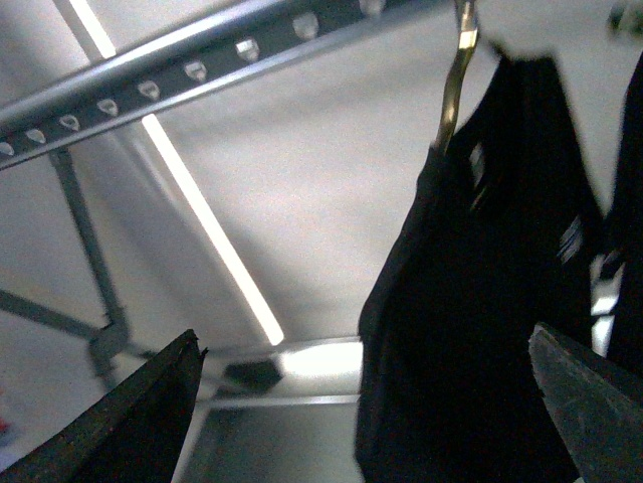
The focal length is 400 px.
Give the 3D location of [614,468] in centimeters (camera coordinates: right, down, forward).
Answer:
(5.4, 4.1, 7.4)

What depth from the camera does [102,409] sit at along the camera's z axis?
2.72 inches

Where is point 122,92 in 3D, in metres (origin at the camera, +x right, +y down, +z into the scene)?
(-0.188, -0.145, 0.373)

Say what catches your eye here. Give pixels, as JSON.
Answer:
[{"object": "hook", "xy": [457, 75]}, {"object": "T-shirt", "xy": [472, 292]}]

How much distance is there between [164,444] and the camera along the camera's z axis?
0.269 feet

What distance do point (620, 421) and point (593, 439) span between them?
0.011 meters

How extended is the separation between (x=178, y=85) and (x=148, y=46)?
3.8 centimetres

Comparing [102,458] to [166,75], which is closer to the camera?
[102,458]

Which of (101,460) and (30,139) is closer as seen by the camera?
(101,460)

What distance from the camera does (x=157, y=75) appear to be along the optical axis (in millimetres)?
356

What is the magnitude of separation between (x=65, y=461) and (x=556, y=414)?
0.096m

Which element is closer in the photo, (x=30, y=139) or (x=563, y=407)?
(x=563, y=407)

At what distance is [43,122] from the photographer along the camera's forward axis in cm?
40.9

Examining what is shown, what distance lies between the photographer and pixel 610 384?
7.3cm

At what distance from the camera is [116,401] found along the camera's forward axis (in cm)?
7.0

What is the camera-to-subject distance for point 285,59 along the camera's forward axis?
33.8 centimetres

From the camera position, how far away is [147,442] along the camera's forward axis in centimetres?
7.7

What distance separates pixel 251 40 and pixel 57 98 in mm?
206
